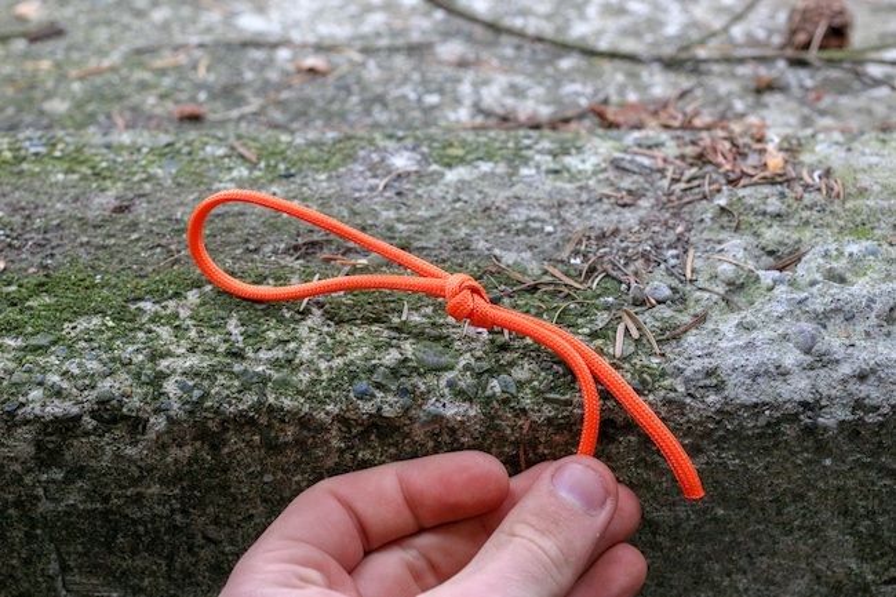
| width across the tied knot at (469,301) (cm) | 1 |
